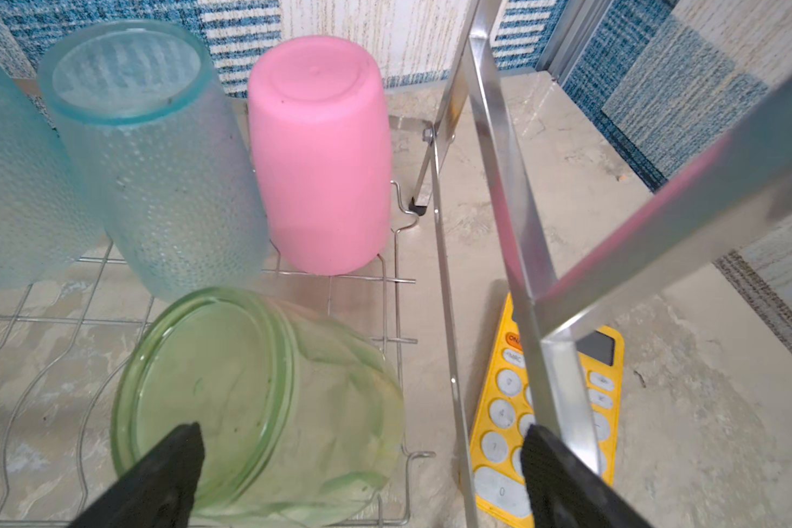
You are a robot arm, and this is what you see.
Under the convention that brightness falls off with distance from the lens in a depth image, which object shows up more dimly, the yellow calculator or the opaque pink cup?
the yellow calculator
If you traced a finger across the picture starting from its right side, would it hit the opaque pink cup after the yellow calculator?
yes
To bring the camera into contact with one of the yellow calculator or the opaque pink cup, which needs more travel?
the yellow calculator
Which way would you flick the yellow calculator, left or right from the camera's view, to shrink its gap to the opaque pink cup?
left
In standard image coordinates, where y grows downward, which of the yellow calculator or the opaque pink cup has the smaller y value?
the opaque pink cup
To drag a selection box from the center of the opaque pink cup to the center of the yellow calculator in top-origin pixel coordinates, would the y displacement be positive or negative?
positive
